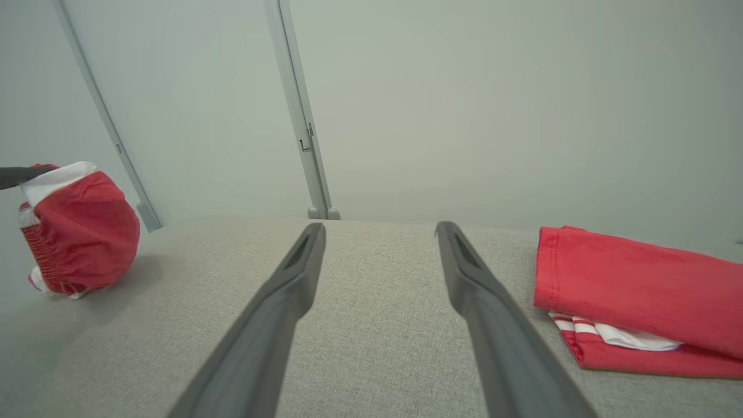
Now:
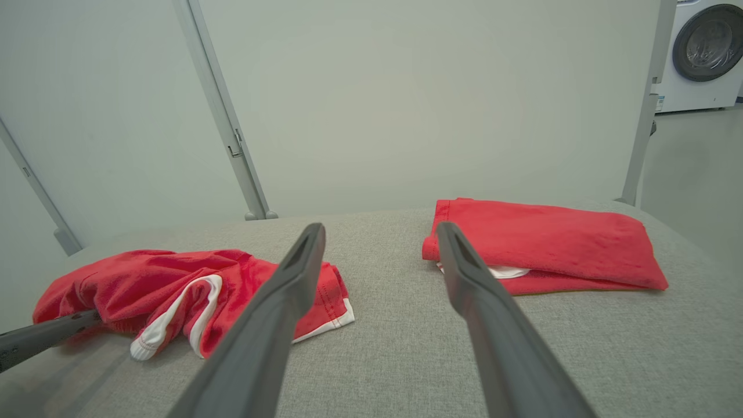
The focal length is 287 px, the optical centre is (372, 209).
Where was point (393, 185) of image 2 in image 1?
[467, 196]
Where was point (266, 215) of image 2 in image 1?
[328, 211]
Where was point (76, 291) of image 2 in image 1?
moved
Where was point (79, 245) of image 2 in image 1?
[159, 222]
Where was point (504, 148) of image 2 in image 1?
[610, 167]
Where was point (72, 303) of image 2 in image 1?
moved
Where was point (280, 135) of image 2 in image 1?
[351, 133]
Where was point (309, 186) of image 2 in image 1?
[375, 188]
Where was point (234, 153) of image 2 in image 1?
[305, 147]
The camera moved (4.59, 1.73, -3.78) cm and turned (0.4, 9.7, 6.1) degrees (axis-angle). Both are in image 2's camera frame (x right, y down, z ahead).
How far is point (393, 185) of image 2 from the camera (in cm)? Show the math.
Same point in image 1: (467, 196)
Lens distortion: small
With the camera's turn undone = (467, 196) rotated by (-0.4, -9.7, -6.1) degrees = (414, 191)
Shift in x = 414 - 393 = 21 px
Pixels from centre = 414 - 372 = 42 px
Depth = (focal length · move right - pixels from centre · move ahead) / shift = (287 · 4.59 - 42 · (-3.78)) / 21 = (1317.33 - (-158.76)) / 21 = 1476.09 / 21 = 70.3 cm
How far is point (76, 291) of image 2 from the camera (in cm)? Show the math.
Same point in image 1: it moved, so can't triangulate
Depth ≈ 25.9 cm
